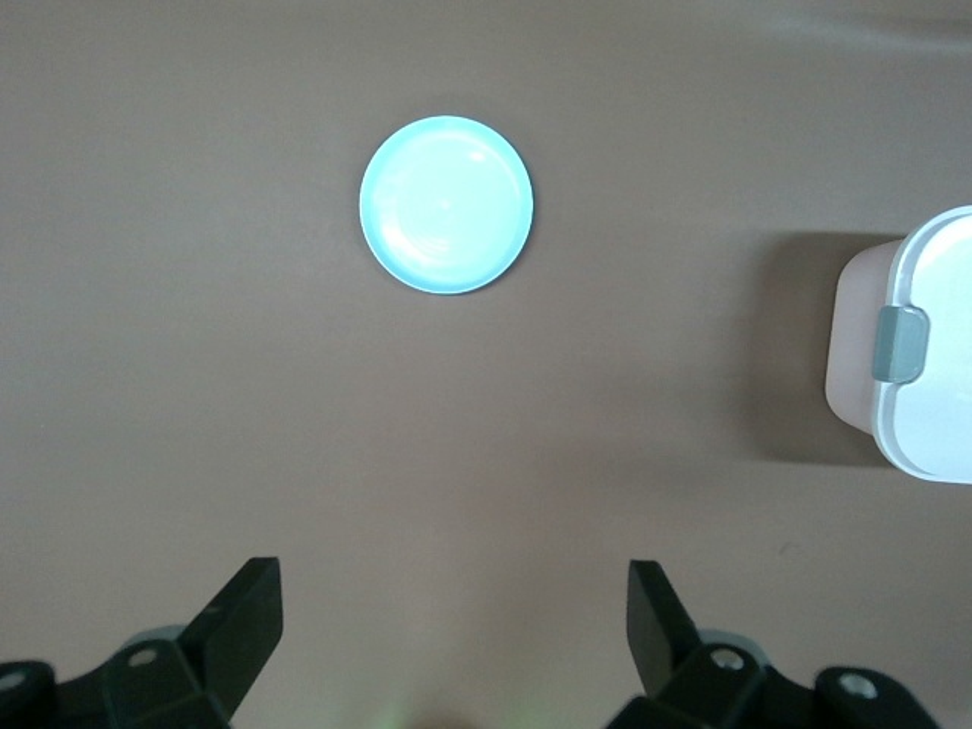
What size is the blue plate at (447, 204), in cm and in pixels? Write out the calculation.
Real size ≈ 18.6 cm
Edges: (446, 116), (446, 293)
Size in the image = 293 − 116 = 177 px
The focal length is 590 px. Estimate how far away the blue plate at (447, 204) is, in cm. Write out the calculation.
Distance from the camera = focal length × real size ÷ size in the image = 590 × 18.6 ÷ 177 = 62.0 cm
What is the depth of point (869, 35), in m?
0.610
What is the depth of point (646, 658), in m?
0.129
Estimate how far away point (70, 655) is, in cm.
72.1
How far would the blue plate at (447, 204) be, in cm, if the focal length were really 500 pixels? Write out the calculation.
Distance from the camera = focal length × real size ÷ size in the image = 500 × 18.6 ÷ 177 = 52.5 cm
